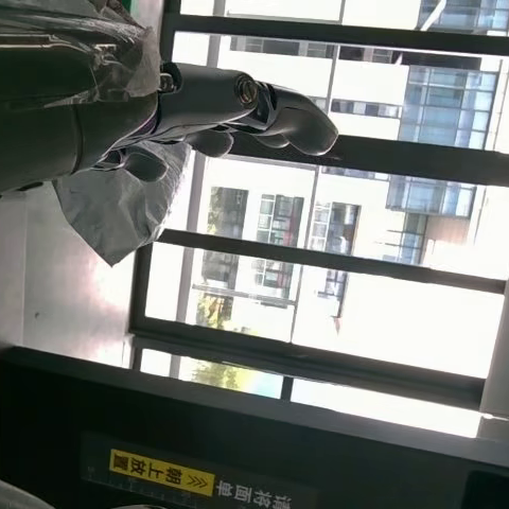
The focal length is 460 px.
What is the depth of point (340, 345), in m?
1.94
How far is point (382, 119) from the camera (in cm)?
179.1
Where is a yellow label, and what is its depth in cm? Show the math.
Pixel: (141, 467)
Endpoints: (110, 459), (213, 485)
Size in the image = sqrt((213 - 110)^2 + (485 - 459)^2) = 106 px
True size: about 8.2 cm
Depth = focal length * true size / size in the image = 460 * 8.2 / 106 = 35.6 cm
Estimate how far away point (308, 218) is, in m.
1.89
